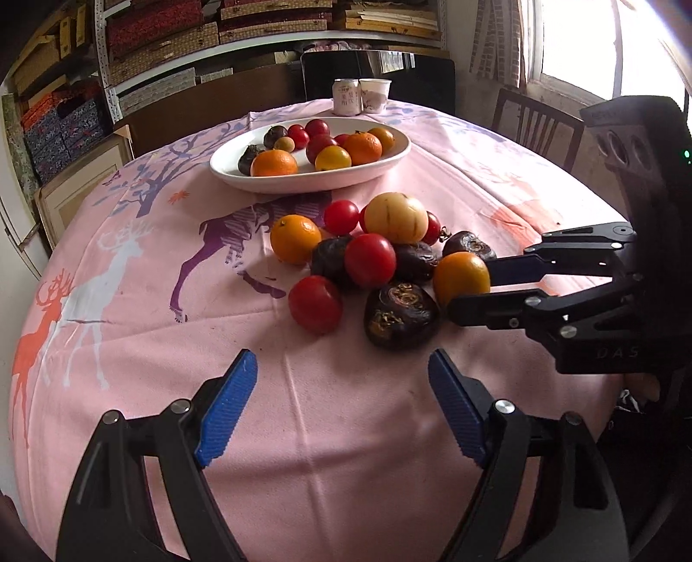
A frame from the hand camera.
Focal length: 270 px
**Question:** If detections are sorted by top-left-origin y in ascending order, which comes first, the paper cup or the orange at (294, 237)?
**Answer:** the paper cup

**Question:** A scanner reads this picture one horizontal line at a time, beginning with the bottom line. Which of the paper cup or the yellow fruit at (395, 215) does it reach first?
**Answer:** the yellow fruit

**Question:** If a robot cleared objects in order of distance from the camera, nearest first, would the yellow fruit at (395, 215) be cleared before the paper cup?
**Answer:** yes

